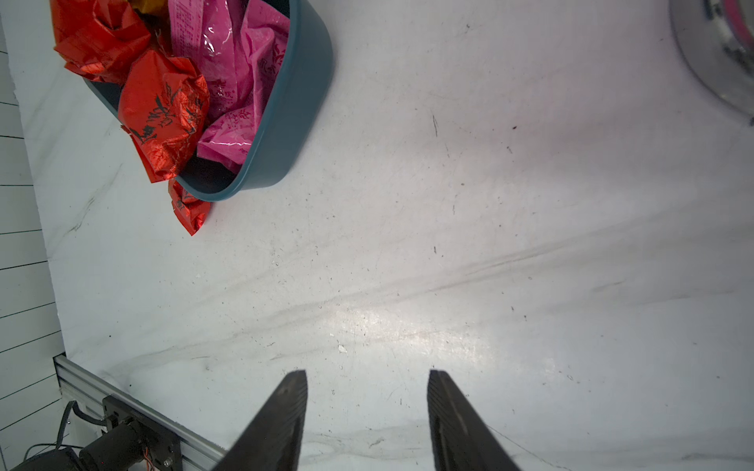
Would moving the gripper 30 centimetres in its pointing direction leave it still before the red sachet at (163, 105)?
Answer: no
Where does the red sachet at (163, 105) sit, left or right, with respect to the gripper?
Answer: left
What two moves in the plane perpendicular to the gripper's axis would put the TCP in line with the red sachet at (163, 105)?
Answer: 14.9 centimetres left / 8.1 centimetres up
